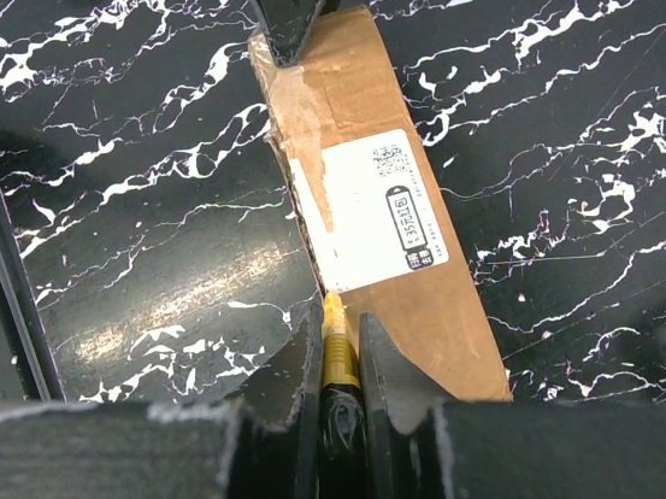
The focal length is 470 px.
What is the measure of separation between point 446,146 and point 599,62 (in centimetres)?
13.1

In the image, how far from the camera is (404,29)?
0.348 meters

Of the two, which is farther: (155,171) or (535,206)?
(155,171)

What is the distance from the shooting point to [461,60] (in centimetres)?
33.9

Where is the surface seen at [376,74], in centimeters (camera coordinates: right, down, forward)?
(2.4, -9.6, 25.9)

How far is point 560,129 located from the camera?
0.322 meters

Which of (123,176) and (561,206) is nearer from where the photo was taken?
(561,206)

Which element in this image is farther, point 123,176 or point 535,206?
point 123,176

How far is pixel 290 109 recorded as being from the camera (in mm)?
254

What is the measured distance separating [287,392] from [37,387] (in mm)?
292

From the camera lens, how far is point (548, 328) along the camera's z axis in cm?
29.1

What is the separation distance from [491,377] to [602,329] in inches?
4.96

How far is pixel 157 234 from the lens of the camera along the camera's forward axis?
32.2 cm

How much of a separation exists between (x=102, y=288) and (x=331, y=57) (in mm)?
208

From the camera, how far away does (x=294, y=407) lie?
7.4 cm

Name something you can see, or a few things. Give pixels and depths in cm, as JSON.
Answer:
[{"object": "utility knife", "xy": [337, 352], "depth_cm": 12.1}]

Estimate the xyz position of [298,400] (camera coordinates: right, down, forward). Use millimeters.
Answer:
(-6, 25, 78)

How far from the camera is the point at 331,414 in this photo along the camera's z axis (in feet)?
0.320
